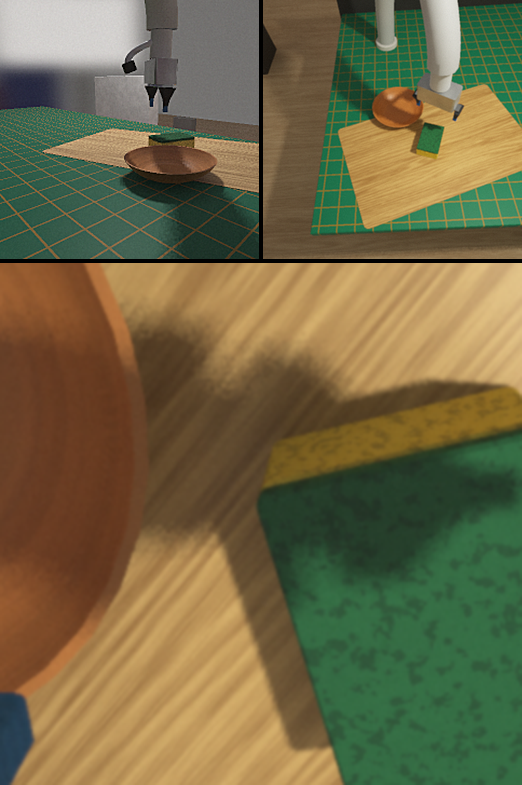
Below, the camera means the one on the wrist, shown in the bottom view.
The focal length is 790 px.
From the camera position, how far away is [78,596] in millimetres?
196

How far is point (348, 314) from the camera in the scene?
0.19 metres

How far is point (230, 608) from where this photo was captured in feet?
0.74

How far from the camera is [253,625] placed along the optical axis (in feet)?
0.75

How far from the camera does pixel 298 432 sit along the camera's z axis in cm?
20.2

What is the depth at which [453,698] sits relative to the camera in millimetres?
185

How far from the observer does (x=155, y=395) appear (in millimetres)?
202
